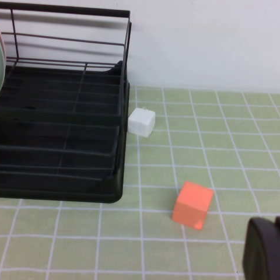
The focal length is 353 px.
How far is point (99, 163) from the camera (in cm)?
50.9
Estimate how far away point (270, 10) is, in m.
0.639
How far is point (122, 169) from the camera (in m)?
0.494
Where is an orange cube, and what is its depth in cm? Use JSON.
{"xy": [193, 205], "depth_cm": 41.4}
